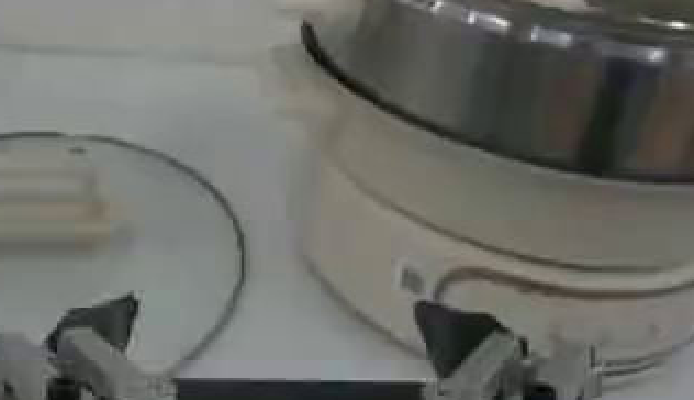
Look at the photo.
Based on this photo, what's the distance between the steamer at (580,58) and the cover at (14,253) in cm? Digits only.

35.9

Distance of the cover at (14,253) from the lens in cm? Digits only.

45.7

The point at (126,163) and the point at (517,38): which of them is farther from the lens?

point at (126,163)

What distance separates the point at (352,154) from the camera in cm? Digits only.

41.2

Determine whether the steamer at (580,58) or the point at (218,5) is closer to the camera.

steamer at (580,58)

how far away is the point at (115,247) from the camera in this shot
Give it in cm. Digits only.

47.9

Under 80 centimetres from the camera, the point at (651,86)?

yes

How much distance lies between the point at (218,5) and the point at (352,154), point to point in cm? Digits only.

37.4

